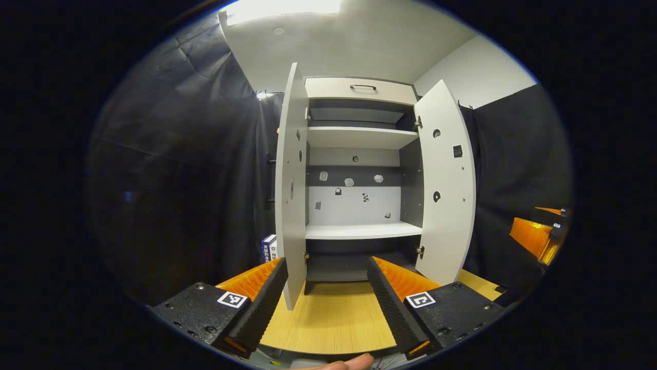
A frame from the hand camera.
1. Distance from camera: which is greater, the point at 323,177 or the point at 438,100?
The point at 323,177, I'd say.
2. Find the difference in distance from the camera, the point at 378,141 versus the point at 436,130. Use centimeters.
It's 27.4 centimetres farther away.
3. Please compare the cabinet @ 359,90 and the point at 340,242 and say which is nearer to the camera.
The cabinet @ 359,90 is closest.
